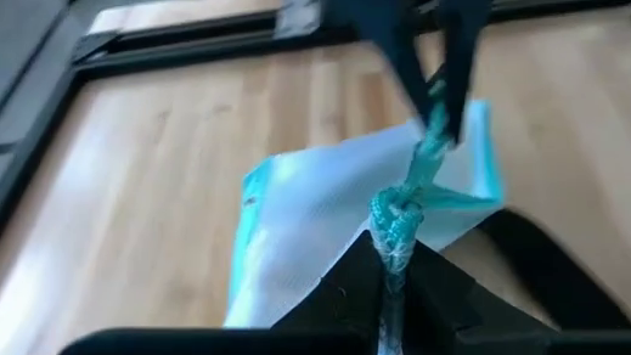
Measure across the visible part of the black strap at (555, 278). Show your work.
Actual size ≈ 3.9 cm
Opposite edges: (535, 298), (573, 261)
Apparent size = √((573 − 535)² + (298 − 261)²) = 53 px
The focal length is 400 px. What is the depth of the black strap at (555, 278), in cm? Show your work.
Depth = focal length × actual size ÷ apparent size = 400 × 3.9 ÷ 53 = 29.4 cm
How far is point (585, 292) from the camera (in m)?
0.281
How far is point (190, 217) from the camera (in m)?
0.390
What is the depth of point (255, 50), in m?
0.524
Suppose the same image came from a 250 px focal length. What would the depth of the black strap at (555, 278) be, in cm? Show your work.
Depth = focal length × actual size ÷ apparent size = 250 × 3.9 ÷ 53 = 18.4 cm
